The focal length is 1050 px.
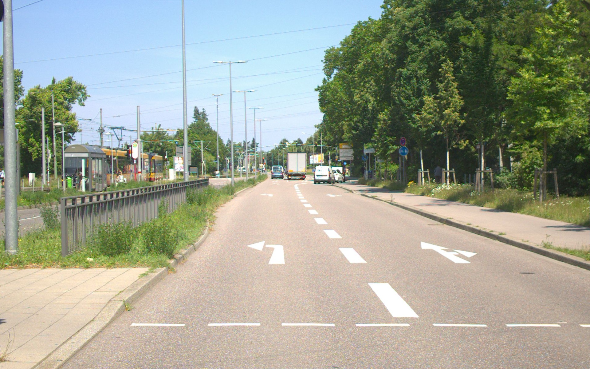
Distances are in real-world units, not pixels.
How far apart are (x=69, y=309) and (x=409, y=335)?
11.3ft

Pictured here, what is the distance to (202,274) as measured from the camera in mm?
14738

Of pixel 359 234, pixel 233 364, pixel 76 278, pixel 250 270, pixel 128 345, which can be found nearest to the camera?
pixel 233 364

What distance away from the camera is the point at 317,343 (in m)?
9.02

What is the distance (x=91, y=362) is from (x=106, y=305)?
2.70m

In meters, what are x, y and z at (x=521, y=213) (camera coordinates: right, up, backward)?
(6.60, -0.95, -30.35)

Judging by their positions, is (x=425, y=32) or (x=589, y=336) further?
(x=425, y=32)

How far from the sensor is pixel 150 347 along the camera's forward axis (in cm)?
878

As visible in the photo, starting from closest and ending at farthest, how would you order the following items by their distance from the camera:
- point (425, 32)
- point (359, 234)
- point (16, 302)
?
point (16, 302) → point (359, 234) → point (425, 32)

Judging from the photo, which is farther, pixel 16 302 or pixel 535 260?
pixel 535 260

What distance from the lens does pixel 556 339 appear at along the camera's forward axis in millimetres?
9300

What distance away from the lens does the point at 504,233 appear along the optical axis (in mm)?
22670

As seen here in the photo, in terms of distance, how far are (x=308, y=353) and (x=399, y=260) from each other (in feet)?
28.7

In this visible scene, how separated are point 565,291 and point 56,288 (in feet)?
19.9

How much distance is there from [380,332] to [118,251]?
22.4ft

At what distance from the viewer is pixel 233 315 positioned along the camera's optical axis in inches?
419

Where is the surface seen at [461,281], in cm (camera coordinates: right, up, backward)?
(222, -132, -1394)

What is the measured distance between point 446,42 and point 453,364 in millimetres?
51797

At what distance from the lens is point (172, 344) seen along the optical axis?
356 inches

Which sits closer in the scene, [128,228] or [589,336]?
[589,336]

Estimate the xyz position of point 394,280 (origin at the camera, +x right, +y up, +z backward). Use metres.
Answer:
(1.34, -1.31, -13.92)

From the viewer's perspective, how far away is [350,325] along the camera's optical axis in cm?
1005

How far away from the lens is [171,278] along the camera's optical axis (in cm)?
1416
